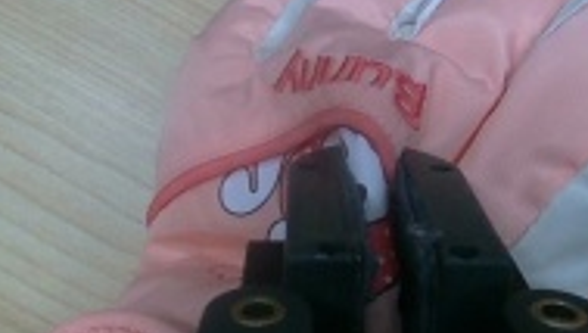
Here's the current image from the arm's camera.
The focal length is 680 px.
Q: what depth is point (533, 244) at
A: 10 cm.
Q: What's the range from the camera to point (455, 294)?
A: 8 cm.
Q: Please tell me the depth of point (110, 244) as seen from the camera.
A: 18 cm.
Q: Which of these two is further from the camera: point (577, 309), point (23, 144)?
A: Point (23, 144).
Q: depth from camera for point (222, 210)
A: 13 cm.
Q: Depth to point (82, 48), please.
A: 21 cm.
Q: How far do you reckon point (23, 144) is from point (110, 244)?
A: 4 cm.
